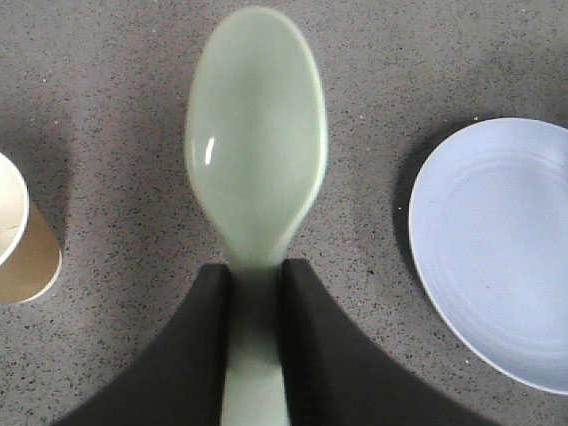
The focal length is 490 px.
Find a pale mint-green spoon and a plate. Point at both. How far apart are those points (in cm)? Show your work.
Pale mint-green spoon: pixel (255, 127), depth ≈ 12.7 cm
Plate: pixel (497, 199), depth ≈ 42.6 cm
Difference in the image plane ≈ 21.1 cm
Depth difference = 42.6 - 12.7 = 29.9 cm
Straight-line distance = √(difference in the image plane² + depth difference²) = √(21.1² + 29.9²) = 36.6 cm
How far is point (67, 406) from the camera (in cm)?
34.5
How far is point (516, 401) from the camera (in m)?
0.369
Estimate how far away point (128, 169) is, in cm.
41.9
